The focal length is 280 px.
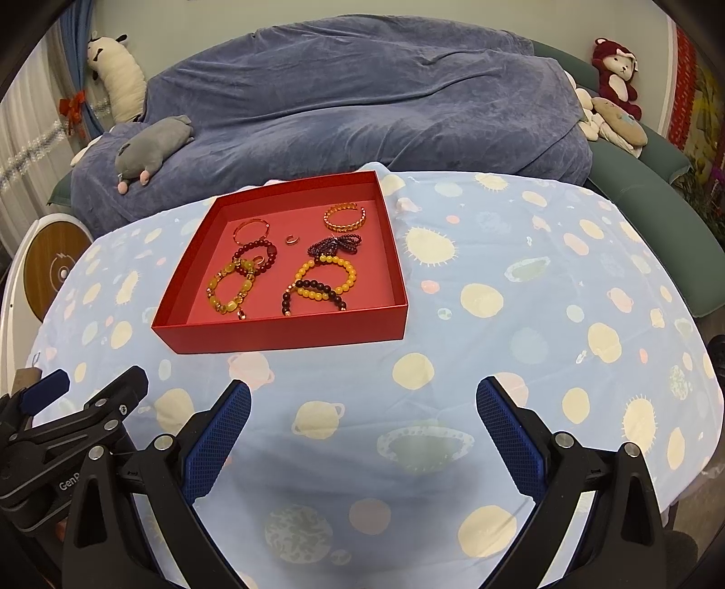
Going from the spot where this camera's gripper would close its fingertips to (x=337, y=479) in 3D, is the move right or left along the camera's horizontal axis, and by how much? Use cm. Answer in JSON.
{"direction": "left", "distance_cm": 2.1}

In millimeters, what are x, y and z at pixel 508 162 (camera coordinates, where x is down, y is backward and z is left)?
(-494, -795, -502)

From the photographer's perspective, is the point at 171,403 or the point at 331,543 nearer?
the point at 331,543

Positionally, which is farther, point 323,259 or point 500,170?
point 500,170

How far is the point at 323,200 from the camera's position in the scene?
39.0 centimetres

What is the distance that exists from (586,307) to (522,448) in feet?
0.949

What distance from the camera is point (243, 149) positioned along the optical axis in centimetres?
78.9

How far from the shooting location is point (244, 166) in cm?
78.3

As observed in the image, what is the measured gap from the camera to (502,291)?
0.914ft

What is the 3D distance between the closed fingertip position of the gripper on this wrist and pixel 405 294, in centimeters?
10.6

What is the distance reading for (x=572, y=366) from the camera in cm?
21.4

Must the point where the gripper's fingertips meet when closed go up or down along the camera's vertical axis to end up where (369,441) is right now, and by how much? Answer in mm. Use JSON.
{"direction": "down", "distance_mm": 68}

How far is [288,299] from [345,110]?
0.963 m

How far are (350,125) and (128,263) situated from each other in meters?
0.771

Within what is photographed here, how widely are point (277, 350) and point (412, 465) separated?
156mm

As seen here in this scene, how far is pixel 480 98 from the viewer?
0.859 m

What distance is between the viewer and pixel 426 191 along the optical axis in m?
0.413

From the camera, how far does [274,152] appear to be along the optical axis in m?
0.776

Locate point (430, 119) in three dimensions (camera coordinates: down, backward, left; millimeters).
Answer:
(-662, -828, -238)

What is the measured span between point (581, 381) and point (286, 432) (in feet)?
0.897

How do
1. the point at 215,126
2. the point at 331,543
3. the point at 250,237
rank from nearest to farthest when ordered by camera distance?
the point at 331,543
the point at 250,237
the point at 215,126

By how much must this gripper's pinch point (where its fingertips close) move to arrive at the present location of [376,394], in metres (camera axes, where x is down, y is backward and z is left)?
(0.036, -0.092, -0.009)

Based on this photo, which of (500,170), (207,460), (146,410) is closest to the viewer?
(207,460)

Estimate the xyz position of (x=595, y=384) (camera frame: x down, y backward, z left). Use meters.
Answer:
(0.079, -0.198, -0.228)

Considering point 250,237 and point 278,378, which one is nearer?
point 278,378

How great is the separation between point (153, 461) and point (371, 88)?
4.308ft

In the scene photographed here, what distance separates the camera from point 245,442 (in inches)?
7.81
